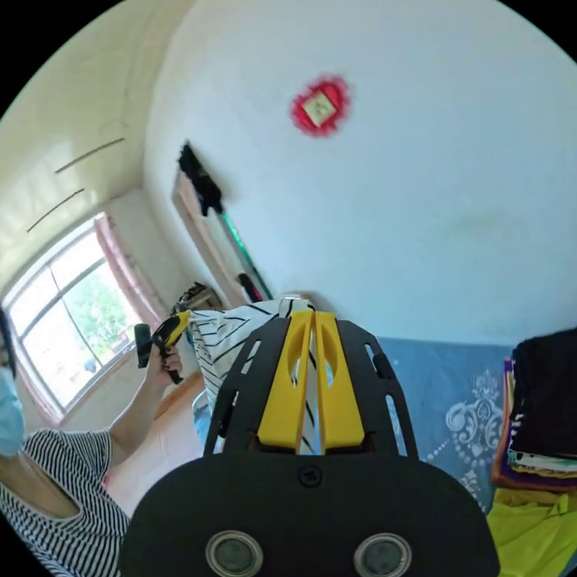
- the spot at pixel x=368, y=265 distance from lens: 113.1 centimeters
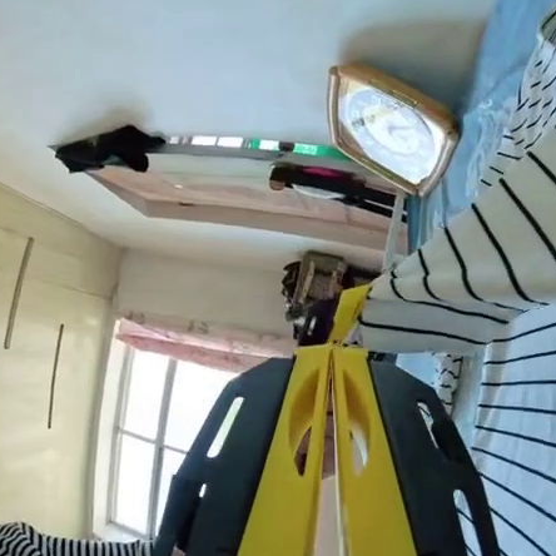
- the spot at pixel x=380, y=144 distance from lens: 138.5 centimeters
